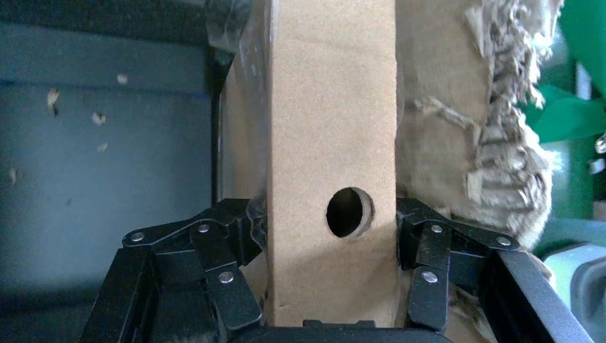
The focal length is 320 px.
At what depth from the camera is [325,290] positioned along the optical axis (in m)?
0.116

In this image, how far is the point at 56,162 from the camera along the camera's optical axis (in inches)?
11.19

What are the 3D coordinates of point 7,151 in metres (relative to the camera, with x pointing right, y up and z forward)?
(-0.249, 0.017, 0.271)

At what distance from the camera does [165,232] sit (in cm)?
10.9

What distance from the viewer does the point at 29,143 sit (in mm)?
276

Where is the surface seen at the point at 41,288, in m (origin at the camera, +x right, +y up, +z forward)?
(-0.234, -0.105, 0.287)

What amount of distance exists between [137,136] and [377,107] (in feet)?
0.857

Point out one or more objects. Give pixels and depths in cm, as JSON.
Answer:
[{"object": "box", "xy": [334, 142], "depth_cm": 11.6}]

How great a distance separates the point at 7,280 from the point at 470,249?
0.361 meters

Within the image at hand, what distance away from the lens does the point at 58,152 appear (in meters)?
0.284

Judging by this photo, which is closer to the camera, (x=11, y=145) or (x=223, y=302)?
(x=223, y=302)

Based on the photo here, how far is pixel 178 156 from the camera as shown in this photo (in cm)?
32.0

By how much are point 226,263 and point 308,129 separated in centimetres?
5.2

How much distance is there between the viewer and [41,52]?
26.8 cm

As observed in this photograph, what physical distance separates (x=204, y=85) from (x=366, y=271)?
26.7cm

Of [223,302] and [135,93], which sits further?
[135,93]

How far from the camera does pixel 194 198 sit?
329 millimetres

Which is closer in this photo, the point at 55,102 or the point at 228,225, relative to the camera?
the point at 228,225
